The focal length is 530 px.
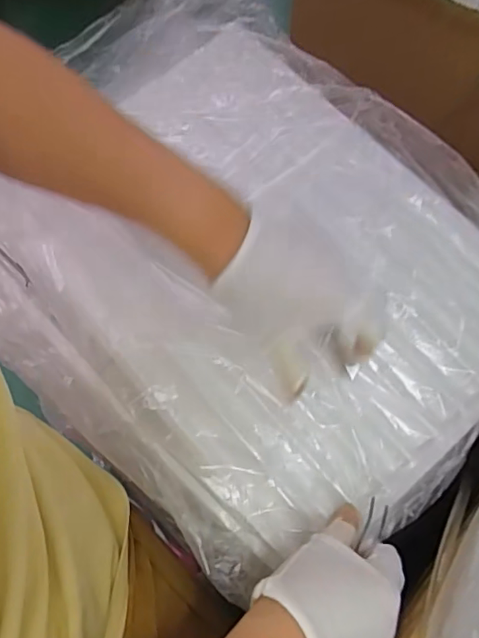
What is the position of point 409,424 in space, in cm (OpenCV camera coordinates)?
(12.8, 8.3, 41.7)

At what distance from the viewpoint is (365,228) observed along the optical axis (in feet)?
1.538

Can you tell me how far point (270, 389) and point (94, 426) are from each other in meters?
0.143

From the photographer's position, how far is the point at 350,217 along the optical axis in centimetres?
47.4

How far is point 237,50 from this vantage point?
0.521 m

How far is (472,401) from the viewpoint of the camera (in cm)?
42.6

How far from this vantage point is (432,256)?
1.525 ft

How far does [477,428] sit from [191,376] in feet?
0.726

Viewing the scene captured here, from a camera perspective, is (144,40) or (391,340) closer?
(391,340)

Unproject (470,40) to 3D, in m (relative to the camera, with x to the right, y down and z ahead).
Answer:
(0.217, -0.265, 0.541)

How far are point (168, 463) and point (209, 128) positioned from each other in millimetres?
305

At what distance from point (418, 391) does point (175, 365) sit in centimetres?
19.3

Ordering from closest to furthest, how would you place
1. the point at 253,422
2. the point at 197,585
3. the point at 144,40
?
the point at 253,422, the point at 197,585, the point at 144,40

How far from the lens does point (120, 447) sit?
0.407m

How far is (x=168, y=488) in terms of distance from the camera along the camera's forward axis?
1.314ft

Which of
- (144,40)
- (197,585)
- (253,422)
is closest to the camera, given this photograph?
(253,422)

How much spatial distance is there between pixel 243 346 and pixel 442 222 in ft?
0.695

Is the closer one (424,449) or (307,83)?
(424,449)

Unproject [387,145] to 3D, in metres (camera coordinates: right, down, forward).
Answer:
(0.133, -0.159, 0.512)

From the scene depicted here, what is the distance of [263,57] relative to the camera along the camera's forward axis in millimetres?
520

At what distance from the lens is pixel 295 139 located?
0.503 metres

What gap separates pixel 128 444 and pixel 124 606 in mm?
118
